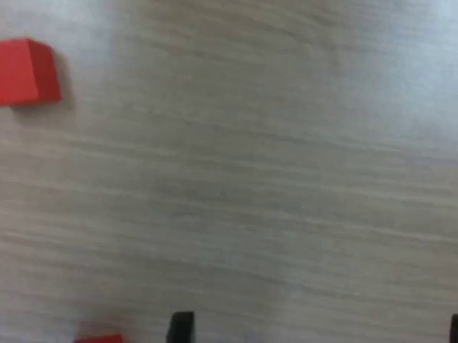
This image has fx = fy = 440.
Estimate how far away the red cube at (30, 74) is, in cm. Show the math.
Actual span ~ 2.7 cm
Opposite edges: (30, 39), (30, 104)
Span in pixels = 104 - 39 = 65 px
Depth = focal length * actual span / span in pixels = 440 * 2.7 / 65 = 18.3 cm
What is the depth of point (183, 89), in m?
0.21
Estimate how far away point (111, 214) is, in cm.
21.8
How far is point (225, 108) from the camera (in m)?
0.21
